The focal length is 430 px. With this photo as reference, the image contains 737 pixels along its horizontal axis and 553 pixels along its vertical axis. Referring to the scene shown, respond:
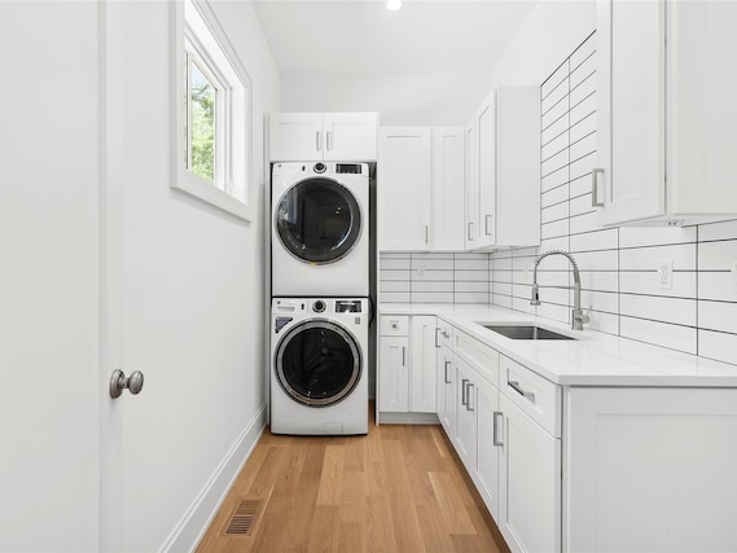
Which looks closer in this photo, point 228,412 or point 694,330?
point 694,330

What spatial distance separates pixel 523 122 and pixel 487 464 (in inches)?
80.1

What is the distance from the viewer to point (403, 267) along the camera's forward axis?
364cm

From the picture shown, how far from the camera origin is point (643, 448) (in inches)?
48.2

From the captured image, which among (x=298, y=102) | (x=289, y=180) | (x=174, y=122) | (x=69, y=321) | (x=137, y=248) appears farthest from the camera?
(x=298, y=102)

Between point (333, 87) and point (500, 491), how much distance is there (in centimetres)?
326

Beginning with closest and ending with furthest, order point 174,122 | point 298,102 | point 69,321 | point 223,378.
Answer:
point 69,321 → point 174,122 → point 223,378 → point 298,102

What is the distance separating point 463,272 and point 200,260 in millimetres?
2421

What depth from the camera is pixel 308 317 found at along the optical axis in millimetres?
2874

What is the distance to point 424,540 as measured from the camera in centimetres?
180

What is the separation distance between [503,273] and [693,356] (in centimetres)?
187

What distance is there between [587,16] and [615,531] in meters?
2.23

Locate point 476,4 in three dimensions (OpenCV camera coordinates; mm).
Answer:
(664, -1689, 2684)

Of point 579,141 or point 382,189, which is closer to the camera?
point 579,141

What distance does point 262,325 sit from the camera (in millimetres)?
2960

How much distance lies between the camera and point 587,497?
122 centimetres

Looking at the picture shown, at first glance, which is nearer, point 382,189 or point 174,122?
point 174,122

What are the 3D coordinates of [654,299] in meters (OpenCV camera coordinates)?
(1.12, 0.09, 1.72)

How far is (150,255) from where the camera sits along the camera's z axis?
1316 millimetres

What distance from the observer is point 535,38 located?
2741 millimetres

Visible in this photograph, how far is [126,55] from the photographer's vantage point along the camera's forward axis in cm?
118

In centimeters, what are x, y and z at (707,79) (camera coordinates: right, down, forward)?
(94, -55, 122)

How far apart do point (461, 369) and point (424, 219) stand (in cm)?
134
